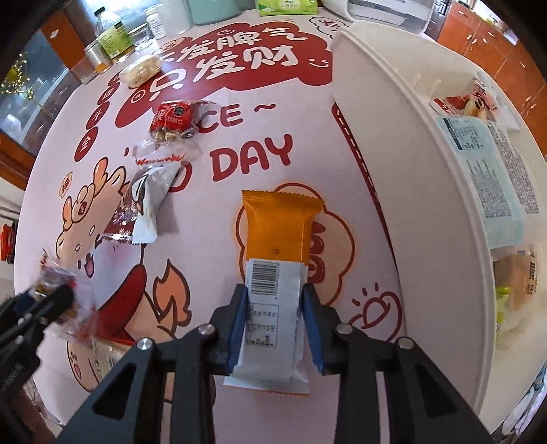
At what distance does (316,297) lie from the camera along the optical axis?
102 mm

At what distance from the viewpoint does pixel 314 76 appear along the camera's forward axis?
0.605ft

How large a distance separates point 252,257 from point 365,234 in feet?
0.27

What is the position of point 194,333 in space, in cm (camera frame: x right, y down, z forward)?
(-3.2, 4.0, 7.3)

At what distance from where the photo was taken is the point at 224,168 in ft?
0.52

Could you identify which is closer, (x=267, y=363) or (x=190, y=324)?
(x=267, y=363)

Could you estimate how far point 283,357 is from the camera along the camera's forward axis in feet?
0.34

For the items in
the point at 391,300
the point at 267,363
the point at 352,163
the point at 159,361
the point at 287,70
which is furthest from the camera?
the point at 287,70

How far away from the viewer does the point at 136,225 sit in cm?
12.4

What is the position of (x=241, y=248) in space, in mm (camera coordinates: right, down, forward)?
(-22, 9, 142)

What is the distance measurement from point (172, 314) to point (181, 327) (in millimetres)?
12

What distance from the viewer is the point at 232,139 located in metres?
0.17

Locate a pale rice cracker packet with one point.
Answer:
(140, 69)

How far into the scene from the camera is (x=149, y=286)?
138 millimetres

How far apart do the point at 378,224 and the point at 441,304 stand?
3.06 inches

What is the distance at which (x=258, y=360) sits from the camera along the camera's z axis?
0.340 feet

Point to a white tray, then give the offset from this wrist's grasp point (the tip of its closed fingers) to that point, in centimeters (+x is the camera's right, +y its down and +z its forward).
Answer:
(410, 113), offset (6.3, -9.4, -5.9)

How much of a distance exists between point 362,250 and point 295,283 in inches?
2.27
